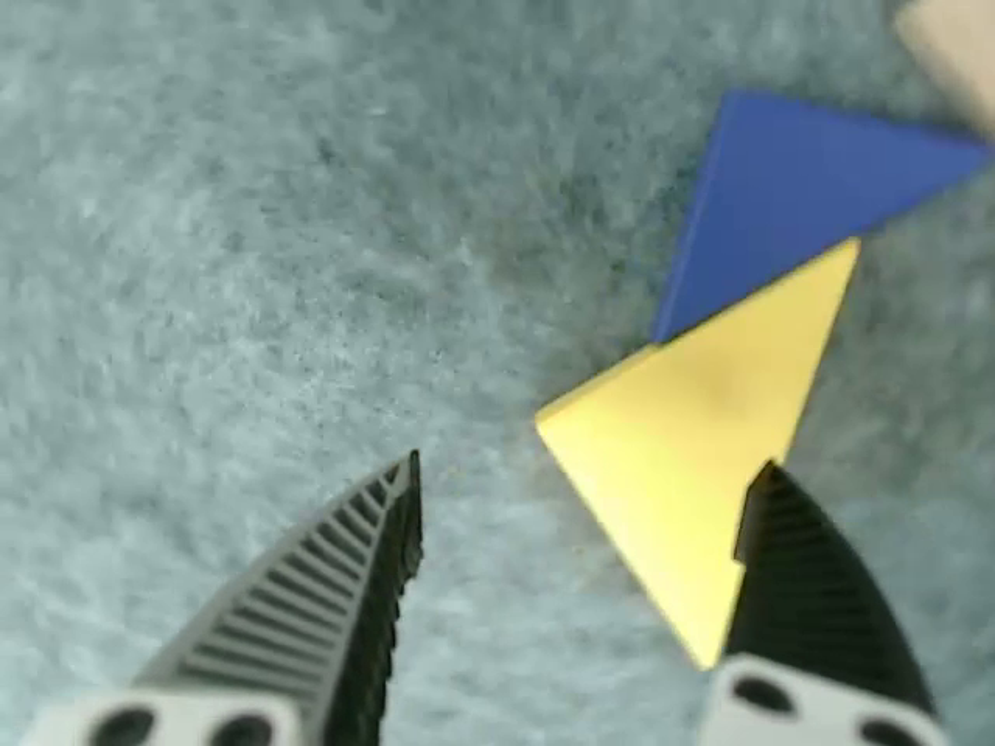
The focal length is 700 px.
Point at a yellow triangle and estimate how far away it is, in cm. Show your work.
Pixel: (661, 442)
Opposite edges: (583, 385), (785, 454)
Size in the image = √((785 - 583)² + (454 - 385)²) = 213 px
Actual size ≈ 4.4 cm
Depth = focal length · actual size / size in the image = 700 · 4.4 / 213 = 14.5 cm
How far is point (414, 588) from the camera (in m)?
0.176
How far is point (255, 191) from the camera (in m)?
0.157
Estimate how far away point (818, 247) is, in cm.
13.5
